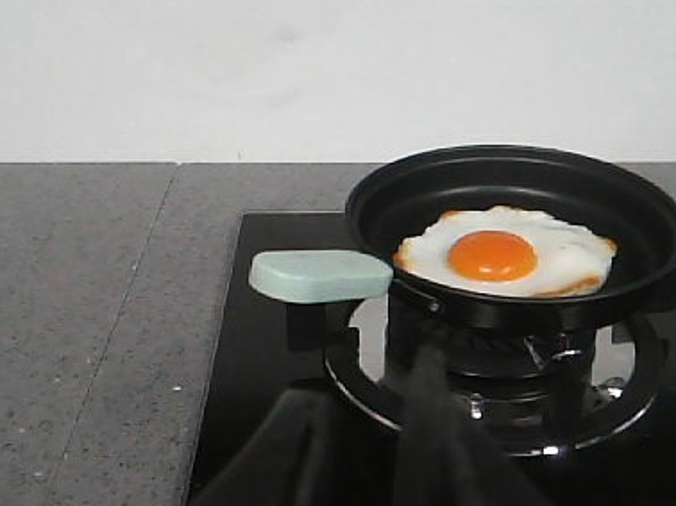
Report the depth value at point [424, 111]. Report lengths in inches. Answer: About 27.1 in.
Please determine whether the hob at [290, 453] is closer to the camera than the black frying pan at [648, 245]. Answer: Yep
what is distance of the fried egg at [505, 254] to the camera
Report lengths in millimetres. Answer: That's 412 mm.
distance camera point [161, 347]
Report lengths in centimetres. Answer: I'd estimate 48.1 cm.
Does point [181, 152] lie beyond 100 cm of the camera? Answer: Nope
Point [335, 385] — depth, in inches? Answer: Estimated at 17.6 in.
